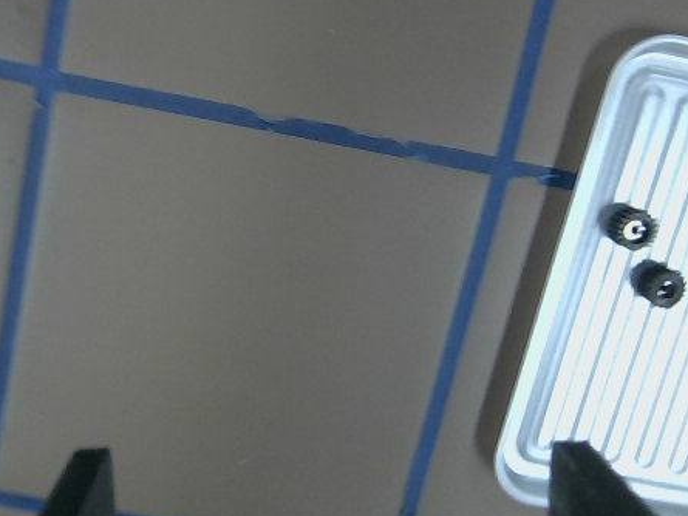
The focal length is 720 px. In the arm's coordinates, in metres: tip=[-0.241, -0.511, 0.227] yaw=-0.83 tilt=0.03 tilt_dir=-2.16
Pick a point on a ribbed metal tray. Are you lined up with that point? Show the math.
Ribbed metal tray: at (602, 365)
Spot straight below the gripper: (294, 253)
Error right in the picture ≈ 0.167 m
Error up in the picture ≈ -0.066 m
Picture right, in the arm's axes = (cos(yaw), sin(yaw)) = (cos(-0.83), sin(-0.83)) = (0.675, -0.738)
Picture up, in the arm's axes = (-sin(yaw), cos(yaw)) = (0.738, 0.675)
Move = error right * picture right + error up * picture up = 0.167 * (0.675, -0.738) + (-0.066) * (0.738, 0.675) = (0.064, -0.168) m
Target = tip + move = (-0.241, -0.511) + (0.064, -0.168) = (-0.177, -0.679) m
Length of the move = sqrt(0.064^2 + (-0.168)^2) = 0.180 m
Lined up (within 0.02 m)? 0.180 >= 0.02, so no
